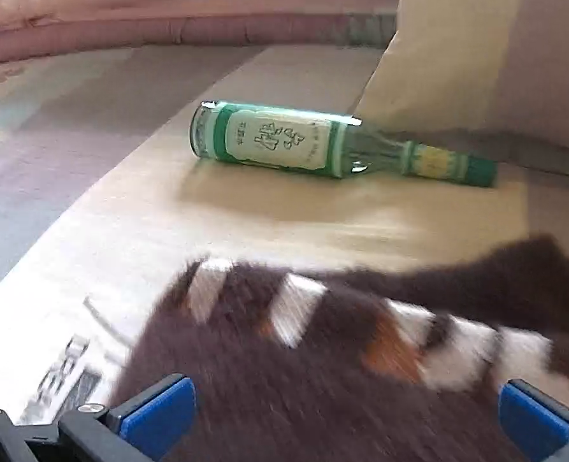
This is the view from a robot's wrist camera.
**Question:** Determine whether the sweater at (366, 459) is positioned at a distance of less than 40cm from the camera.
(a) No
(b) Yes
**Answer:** (b)

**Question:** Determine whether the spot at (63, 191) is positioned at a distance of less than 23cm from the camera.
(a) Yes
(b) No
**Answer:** (b)

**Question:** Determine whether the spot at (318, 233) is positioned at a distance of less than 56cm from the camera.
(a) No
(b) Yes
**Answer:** (b)

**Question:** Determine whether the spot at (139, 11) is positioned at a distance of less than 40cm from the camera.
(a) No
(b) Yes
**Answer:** (a)

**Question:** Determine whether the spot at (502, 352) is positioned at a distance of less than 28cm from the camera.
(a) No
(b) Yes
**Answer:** (b)

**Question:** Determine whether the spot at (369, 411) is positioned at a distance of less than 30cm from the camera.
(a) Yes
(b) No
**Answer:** (a)

